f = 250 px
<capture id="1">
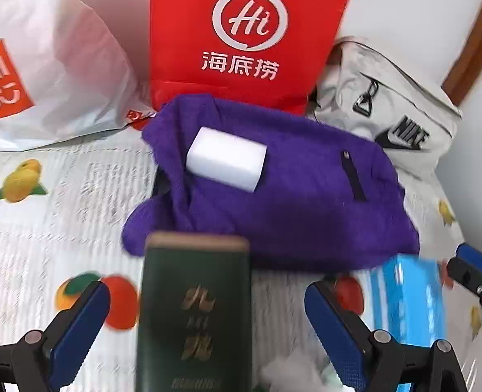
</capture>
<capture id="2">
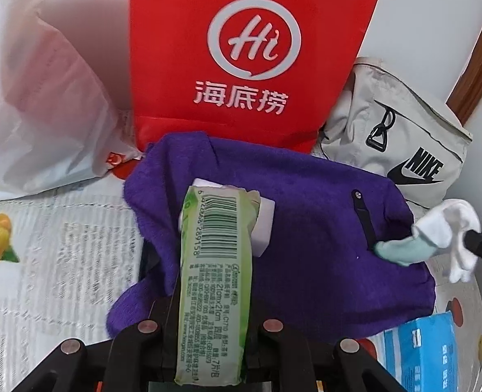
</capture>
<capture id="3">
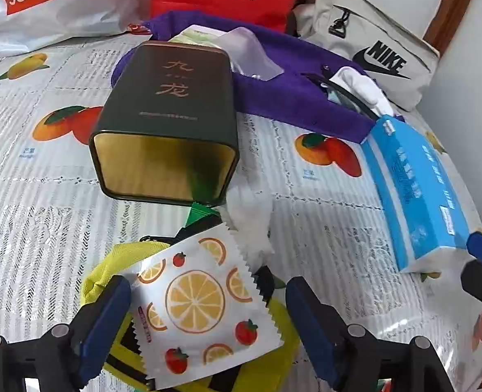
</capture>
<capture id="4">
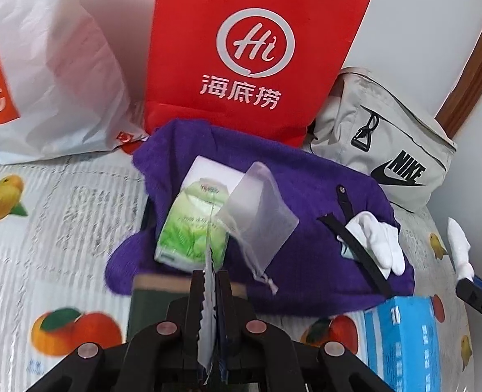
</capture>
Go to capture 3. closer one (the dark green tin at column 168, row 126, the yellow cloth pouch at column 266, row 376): The yellow cloth pouch
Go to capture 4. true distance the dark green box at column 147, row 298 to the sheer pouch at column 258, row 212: 14.5 centimeters
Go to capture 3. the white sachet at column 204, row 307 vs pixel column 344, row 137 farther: Pixel column 344, row 137
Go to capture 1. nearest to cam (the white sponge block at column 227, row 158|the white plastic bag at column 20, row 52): The white plastic bag
